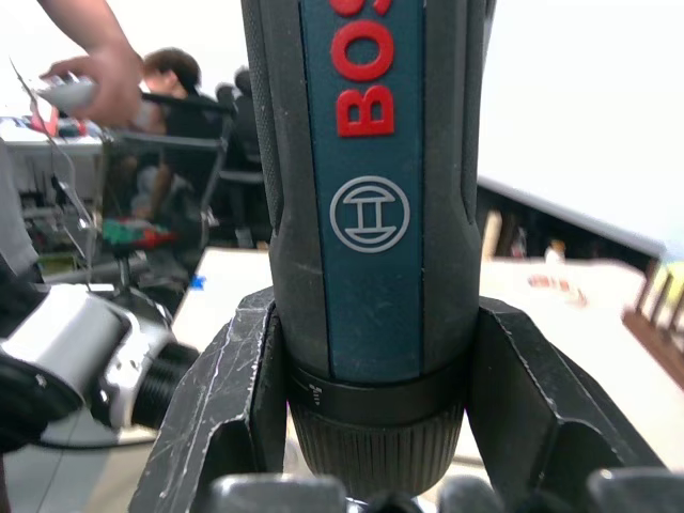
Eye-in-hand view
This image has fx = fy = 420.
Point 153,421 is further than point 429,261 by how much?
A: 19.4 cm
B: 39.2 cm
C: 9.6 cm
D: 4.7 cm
A
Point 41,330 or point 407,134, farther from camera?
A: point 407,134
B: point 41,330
B
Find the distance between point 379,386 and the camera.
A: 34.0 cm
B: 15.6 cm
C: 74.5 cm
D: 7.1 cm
D
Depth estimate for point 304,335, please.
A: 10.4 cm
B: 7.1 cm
B
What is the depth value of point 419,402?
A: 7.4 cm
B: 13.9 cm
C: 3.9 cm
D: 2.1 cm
A
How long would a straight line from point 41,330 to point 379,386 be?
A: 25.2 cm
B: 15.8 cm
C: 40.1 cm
A
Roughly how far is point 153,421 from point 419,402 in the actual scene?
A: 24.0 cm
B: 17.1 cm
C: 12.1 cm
A
